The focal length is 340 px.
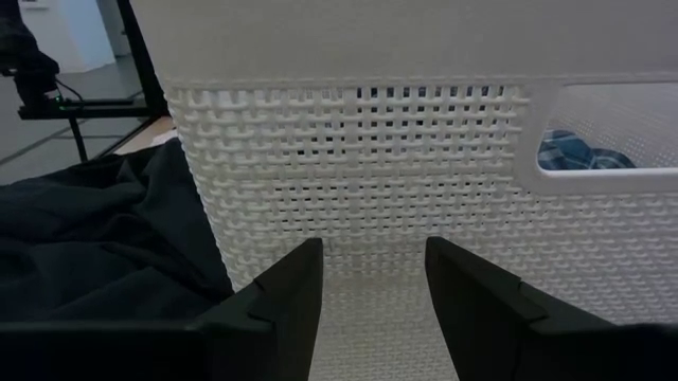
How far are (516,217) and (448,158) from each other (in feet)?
0.119

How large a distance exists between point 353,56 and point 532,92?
0.051 metres

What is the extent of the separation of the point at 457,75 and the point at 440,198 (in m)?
0.040

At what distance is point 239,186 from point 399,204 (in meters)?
0.052

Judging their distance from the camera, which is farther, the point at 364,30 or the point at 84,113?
the point at 84,113

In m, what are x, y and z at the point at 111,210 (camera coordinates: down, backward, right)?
(0.013, -0.242, -0.161)

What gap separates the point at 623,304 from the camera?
5.77 inches

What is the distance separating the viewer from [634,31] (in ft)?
0.281

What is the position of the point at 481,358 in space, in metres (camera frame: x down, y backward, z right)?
(0.035, -0.072, 0.030)

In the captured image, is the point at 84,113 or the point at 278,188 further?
the point at 84,113

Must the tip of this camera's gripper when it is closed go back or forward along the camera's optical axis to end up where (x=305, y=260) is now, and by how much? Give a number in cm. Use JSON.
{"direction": "back", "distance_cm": 2.3}

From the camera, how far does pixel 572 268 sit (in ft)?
0.436

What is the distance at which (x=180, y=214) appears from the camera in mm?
262

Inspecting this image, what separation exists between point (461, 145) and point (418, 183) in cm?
1.7

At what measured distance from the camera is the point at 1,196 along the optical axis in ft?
0.697

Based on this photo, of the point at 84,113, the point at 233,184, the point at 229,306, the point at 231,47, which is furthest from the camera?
the point at 84,113

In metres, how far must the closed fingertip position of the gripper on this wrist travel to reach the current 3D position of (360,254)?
0.015

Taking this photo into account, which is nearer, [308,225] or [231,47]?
[231,47]

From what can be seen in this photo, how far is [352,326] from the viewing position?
14.4 centimetres

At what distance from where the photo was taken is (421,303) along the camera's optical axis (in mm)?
137

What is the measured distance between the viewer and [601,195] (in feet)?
0.376

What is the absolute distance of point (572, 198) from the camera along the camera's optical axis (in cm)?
11.5

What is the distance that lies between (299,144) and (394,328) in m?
0.092

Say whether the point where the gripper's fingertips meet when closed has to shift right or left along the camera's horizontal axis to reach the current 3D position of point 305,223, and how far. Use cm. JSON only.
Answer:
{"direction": "left", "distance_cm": 2.2}

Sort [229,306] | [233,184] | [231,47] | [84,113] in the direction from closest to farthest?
[229,306] < [231,47] < [233,184] < [84,113]

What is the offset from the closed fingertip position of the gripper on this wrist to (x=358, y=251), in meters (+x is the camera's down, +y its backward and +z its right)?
(0.003, -0.013, -0.004)

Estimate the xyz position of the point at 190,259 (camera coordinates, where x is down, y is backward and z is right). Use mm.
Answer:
(46, -231, -101)
